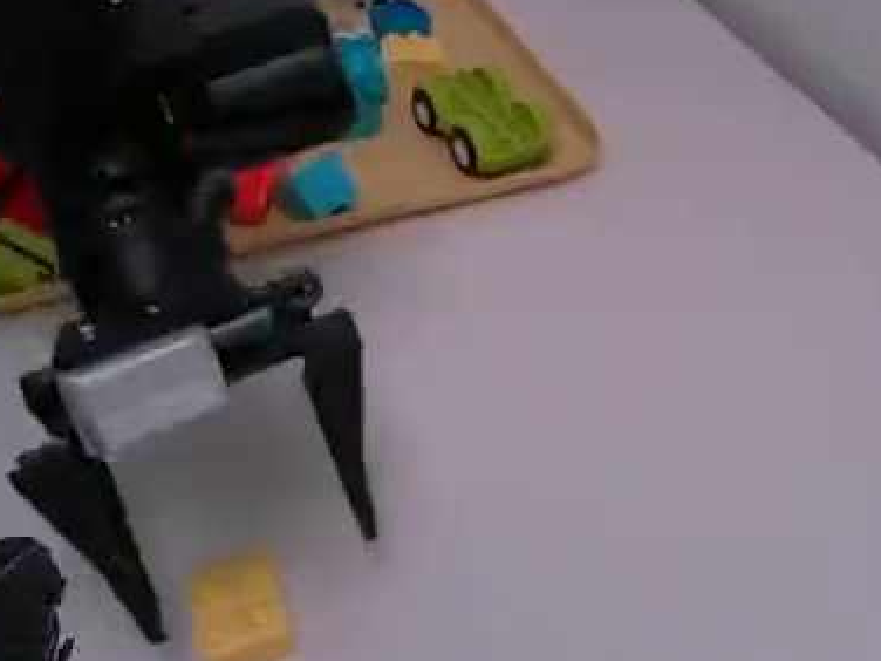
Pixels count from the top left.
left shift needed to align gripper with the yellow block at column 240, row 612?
Yes
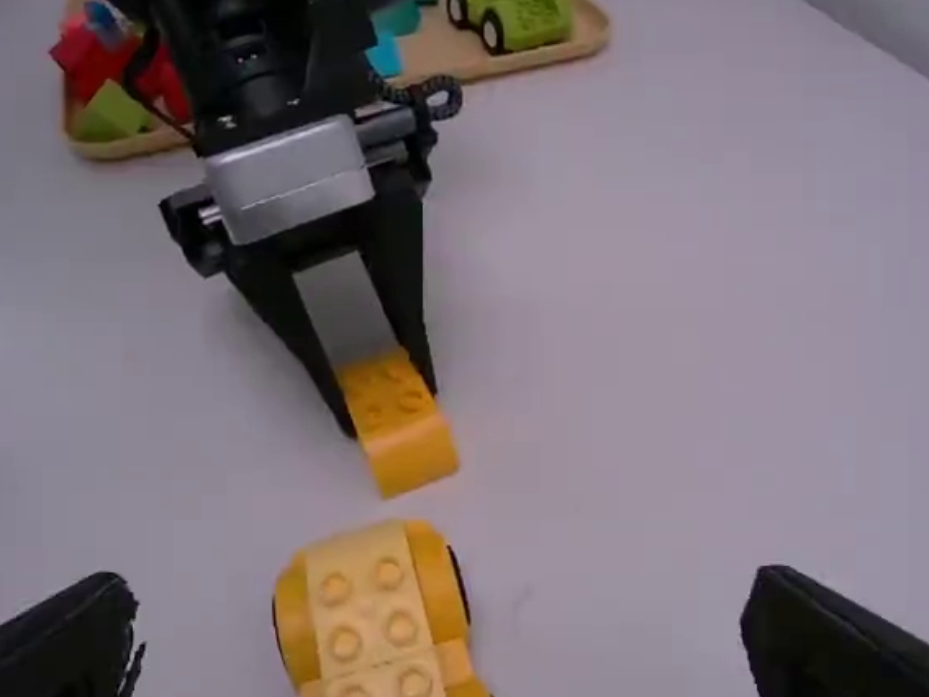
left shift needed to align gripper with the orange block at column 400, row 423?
Yes
